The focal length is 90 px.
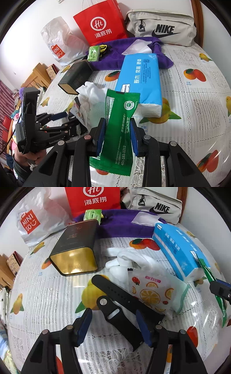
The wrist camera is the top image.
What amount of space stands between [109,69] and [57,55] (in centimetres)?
39.7

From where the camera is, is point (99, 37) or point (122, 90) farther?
point (99, 37)

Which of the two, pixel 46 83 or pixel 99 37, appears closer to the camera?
pixel 99 37

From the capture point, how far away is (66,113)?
0.800ft

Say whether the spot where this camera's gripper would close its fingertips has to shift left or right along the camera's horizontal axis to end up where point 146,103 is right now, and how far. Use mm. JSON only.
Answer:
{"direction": "right", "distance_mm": 44}

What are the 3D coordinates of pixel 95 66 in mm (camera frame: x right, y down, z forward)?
(-82, -119, 312)

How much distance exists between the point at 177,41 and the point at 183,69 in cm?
20.2

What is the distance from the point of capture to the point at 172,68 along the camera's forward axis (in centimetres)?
22.2

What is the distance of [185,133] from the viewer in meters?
0.124

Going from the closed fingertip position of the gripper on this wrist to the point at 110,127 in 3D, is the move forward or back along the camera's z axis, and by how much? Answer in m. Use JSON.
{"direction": "back", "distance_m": 0.023}

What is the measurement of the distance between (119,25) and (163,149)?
49.2 cm

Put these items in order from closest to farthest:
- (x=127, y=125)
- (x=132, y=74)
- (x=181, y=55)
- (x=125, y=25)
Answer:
(x=127, y=125) < (x=132, y=74) < (x=181, y=55) < (x=125, y=25)

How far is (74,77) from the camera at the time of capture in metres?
0.255

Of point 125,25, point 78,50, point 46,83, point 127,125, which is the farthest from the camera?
point 46,83

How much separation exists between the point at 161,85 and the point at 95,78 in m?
0.216

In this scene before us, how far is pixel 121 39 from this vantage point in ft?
1.242

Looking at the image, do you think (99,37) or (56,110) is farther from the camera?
(99,37)

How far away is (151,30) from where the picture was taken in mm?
291

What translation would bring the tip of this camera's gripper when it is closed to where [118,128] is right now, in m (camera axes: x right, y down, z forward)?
(0.001, 0.002, -0.022)

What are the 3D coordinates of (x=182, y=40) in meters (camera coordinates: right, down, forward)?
(0.298, -0.265, 0.260)

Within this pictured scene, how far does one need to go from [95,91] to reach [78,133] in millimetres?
119

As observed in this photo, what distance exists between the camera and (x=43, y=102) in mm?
361

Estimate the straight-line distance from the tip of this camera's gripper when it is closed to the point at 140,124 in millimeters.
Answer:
63

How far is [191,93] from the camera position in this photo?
0.162 metres

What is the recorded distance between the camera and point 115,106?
127 millimetres

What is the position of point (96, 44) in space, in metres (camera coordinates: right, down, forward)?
(-0.121, -0.316, 0.443)

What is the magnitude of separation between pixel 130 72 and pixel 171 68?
14.8 cm
